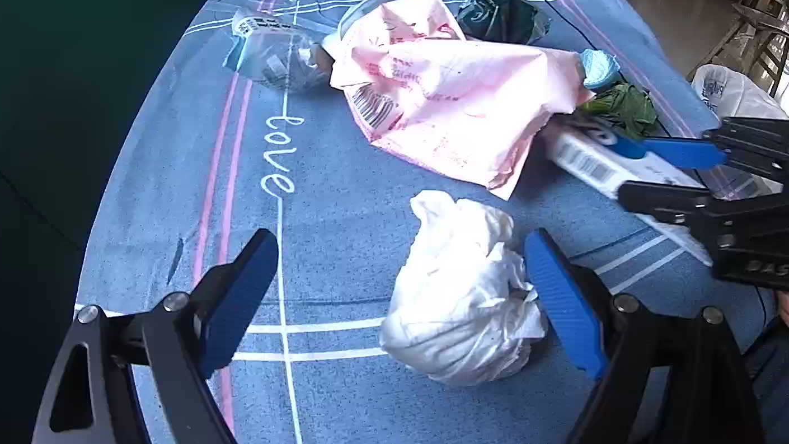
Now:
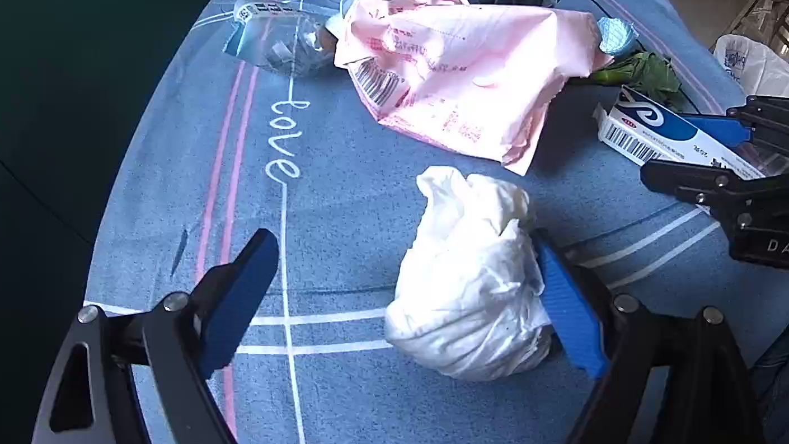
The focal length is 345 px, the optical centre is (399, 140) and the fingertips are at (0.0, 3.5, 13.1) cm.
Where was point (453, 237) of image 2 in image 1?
[444, 256]
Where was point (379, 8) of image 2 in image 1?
[379, 35]
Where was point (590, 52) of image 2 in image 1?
[575, 91]
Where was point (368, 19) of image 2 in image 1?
[368, 46]
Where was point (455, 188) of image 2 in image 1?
[445, 211]
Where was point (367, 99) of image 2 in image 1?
[361, 121]
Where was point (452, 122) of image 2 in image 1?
[442, 147]
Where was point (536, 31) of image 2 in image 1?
[526, 69]
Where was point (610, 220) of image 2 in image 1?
[584, 242]
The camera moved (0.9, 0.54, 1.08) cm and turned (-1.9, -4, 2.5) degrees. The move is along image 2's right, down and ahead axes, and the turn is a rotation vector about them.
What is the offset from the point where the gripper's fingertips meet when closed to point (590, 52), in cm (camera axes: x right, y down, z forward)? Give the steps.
In image 1: (575, 91)
Lens distortion: too large to triangulate
Depth ≈ 12.1 cm
Right of the camera ≈ 7.7 cm
Down from the camera ≈ -3.5 cm
From the fingertips = (right, down, depth) - fingertips = (7.7, -3.5, 12.1) - (0.0, 3.5, 13.1) = (7.7, -7.0, -1.0) cm
Would closing now pinch that exact spot? no
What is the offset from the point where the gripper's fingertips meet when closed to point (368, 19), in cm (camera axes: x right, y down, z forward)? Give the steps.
In image 1: (368, 46)
Lens distortion: small
Corrected for the turn = (368, 46) rotated by (1.9, 4, -2.5) degrees = (388, 35)
Parallax in x = 388 - 368 = 20 px
Pixels from centre = 388 - 399 = -11 px
Depth = (focal length * move right - pixels from centre * move ahead) / parallax = (345 * 0.9 - (-11) * 1.08) / 20 = (310.5 - (-11.88)) / 20 = 322.38 / 20 = 16.1 cm
Right of the camera ≈ -1.5 cm
Down from the camera ≈ -5.9 cm
From the fingertips = (right, down, depth) - fingertips = (-1.5, -5.9, 16.1) - (0.0, 3.5, 13.1) = (-1.5, -9.4, 3.0) cm
Would closing now pinch that exact spot? no
